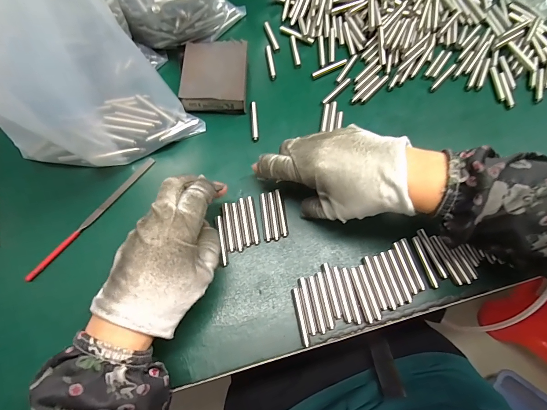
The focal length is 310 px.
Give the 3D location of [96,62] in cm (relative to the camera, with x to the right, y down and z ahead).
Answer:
(-17.3, -13.9, 30.4)

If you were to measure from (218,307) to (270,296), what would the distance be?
48 millimetres

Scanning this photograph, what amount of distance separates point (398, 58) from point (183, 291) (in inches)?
14.09

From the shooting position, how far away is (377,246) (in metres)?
0.294

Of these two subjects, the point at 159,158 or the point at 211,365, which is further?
the point at 159,158

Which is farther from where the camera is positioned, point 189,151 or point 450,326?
point 450,326

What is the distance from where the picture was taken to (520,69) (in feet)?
1.204

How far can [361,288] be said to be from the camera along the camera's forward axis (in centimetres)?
27.5

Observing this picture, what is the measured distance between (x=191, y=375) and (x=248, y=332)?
0.056 meters

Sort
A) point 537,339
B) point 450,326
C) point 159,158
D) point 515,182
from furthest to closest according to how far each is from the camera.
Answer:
1. point 450,326
2. point 537,339
3. point 159,158
4. point 515,182

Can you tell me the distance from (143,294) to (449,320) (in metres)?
1.150

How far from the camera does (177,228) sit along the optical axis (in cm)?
22.5

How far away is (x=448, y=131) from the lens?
1.135 ft

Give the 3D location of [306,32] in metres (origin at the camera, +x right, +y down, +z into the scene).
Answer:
(0.043, -0.220, 0.392)

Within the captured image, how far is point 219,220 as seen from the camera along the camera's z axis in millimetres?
302

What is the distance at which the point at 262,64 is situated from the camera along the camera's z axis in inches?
14.97

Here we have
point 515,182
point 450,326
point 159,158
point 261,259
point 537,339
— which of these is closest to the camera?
point 515,182

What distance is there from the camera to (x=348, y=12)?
0.395 meters

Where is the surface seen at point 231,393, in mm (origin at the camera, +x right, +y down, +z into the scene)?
(-60, 268, 441)

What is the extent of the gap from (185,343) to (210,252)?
0.087m

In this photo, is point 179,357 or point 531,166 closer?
point 531,166

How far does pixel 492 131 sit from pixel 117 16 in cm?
42.4

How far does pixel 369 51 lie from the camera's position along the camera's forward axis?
1.243ft
